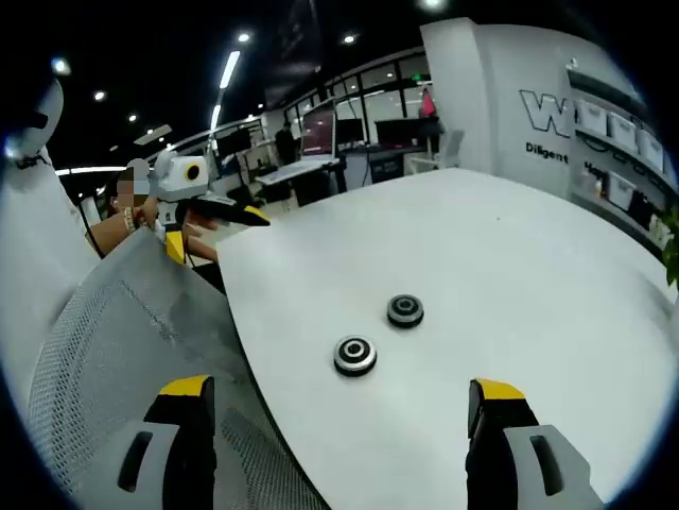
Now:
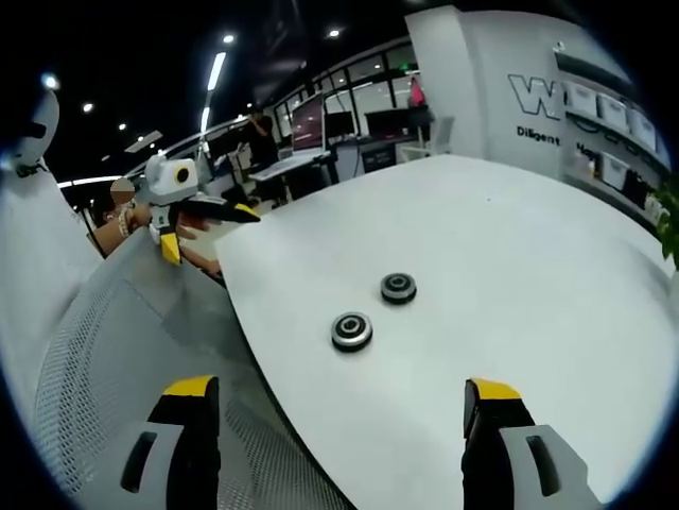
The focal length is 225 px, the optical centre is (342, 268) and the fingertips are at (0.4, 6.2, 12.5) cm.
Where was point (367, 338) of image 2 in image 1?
[371, 363]
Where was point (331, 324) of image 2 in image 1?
[334, 347]
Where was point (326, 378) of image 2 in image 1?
[326, 404]
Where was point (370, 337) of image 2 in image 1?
[375, 361]
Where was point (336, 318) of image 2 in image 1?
[340, 340]
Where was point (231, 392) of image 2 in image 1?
[227, 403]
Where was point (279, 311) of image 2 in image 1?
[280, 325]
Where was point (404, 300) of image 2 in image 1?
[411, 324]
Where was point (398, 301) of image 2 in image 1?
[404, 325]
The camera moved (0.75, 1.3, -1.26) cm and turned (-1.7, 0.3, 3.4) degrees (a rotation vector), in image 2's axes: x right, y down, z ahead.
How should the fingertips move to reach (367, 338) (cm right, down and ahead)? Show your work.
In image 1: (371, 363)
Lens distortion: too large to triangulate
Depth ~ 21.9 cm
Right of the camera ~ 2.5 cm
Down from the camera ~ 7.1 cm
Offset = (right, down, depth) - fingertips = (2.5, 7.1, 21.9) - (0.4, 6.2, 12.5) = (2.1, 0.9, 9.4) cm
Between the fingers? no
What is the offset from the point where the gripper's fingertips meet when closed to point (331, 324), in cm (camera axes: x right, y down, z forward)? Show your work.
In image 1: (334, 347)
Lens distortion: too large to triangulate
Depth ~ 23.3 cm
Right of the camera = (x - centre x) * depth / focal length = (331 - 342) * 23.3 / 225 = -1.1 cm
Down from the camera = (y - centre y) * depth / focal length = (324 - 268) * 23.3 / 225 = 5.8 cm
Offset = (right, down, depth) - fingertips = (-1.1, 5.8, 23.3) - (0.4, 6.2, 12.5) = (-1.5, -0.4, 10.8) cm
Between the fingers? no
